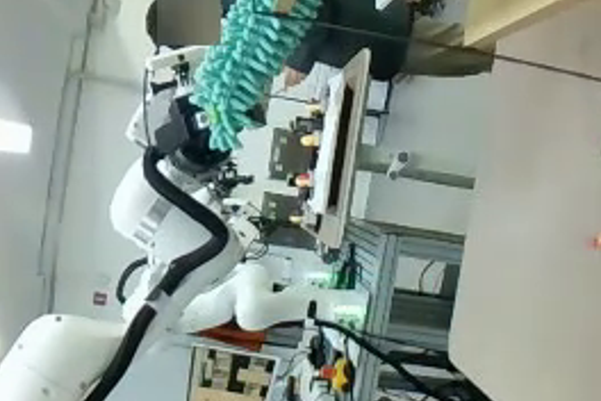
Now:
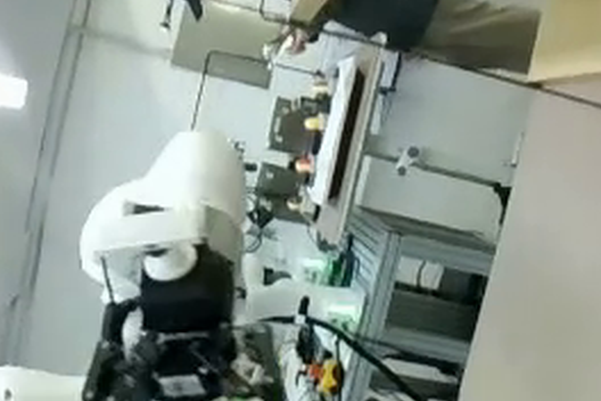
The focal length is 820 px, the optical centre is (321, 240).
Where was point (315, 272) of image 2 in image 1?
[321, 282]
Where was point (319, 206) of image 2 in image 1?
[320, 215]
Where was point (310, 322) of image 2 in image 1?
[319, 325]
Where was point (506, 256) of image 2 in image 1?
[478, 215]
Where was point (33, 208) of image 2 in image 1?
[44, 250]
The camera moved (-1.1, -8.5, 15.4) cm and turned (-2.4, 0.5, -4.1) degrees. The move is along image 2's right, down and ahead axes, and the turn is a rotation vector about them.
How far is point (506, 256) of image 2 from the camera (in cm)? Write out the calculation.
In image 1: (478, 215)
Lens distortion: small
With the camera's turn undone = (478, 215) rotated by (2.4, -0.5, 4.1) degrees = (473, 192)
Disparity in y = 192 - 256 = -64 px
Pixels from centre = 192 - 240 = -48 px
Depth = (focal length × move down - pixels from centre × move ahead) / disparity = (820 × (-8.5) - (-48) × 15.4) / (-64) = (-6970 - (-739.2)) / (-64) = -6230.8 / (-64) = 97.4 cm
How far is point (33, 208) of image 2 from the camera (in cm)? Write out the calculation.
In image 1: (44, 250)
Lens distortion: too large to triangulate
Estimated depth ≈ 546.0 cm
